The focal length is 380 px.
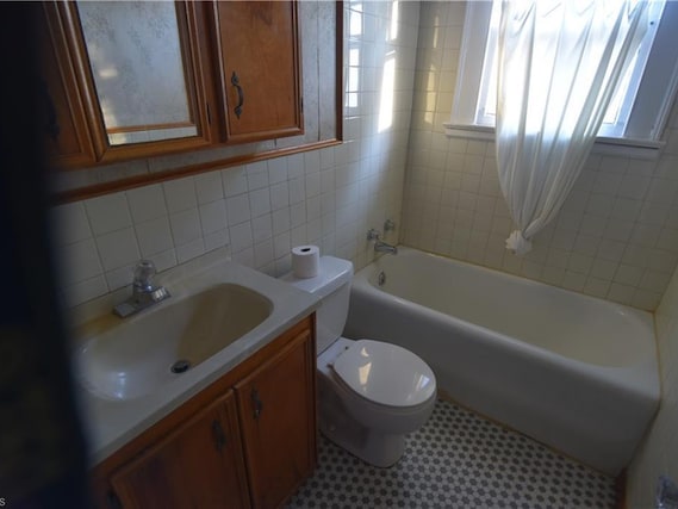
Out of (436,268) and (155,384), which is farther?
(436,268)

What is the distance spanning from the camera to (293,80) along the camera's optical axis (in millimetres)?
1177

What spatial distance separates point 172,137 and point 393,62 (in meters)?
1.28

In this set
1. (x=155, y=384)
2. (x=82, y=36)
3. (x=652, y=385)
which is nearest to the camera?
(x=82, y=36)

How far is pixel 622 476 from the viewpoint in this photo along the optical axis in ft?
4.87

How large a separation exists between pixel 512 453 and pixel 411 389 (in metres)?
0.61

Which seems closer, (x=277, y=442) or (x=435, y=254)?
(x=277, y=442)

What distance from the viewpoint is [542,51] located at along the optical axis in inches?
63.3

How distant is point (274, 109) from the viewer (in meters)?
1.15

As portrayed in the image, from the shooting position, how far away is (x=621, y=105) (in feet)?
5.28

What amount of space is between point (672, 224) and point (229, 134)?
1830 mm

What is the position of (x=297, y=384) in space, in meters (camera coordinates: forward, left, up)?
(1.21, 0.13, -0.41)

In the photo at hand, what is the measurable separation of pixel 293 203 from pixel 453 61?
1.14 meters

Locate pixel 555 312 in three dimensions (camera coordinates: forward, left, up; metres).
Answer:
(2.02, -1.14, -0.31)

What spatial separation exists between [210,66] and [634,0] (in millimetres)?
1535

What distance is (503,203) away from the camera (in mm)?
2023

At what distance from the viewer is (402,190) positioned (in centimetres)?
232

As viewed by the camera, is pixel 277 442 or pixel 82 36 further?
pixel 277 442

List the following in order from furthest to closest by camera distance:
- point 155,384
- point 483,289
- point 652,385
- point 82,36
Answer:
point 483,289 > point 652,385 > point 155,384 > point 82,36

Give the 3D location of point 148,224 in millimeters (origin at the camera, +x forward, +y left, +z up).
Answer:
(1084, 542, 84)

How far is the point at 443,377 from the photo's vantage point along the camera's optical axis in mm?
1833

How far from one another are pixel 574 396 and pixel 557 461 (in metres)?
0.31

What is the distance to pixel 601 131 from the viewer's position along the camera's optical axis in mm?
1680
